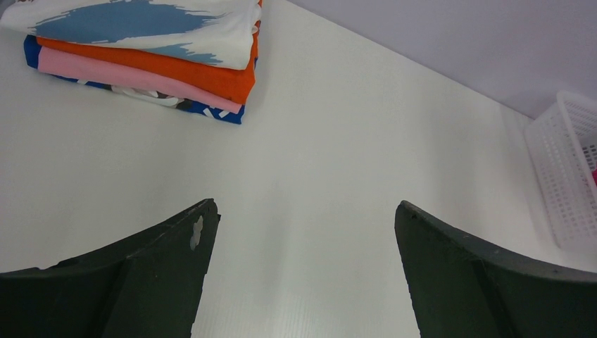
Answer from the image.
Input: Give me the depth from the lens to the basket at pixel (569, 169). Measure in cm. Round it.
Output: 58 centimetres from the camera.
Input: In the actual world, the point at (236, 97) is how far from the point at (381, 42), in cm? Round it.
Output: I'd say 37 centimetres.
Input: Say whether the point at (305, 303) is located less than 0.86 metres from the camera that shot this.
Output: yep
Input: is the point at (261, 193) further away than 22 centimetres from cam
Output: yep
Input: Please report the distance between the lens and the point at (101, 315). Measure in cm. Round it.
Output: I'd estimate 7 centimetres.
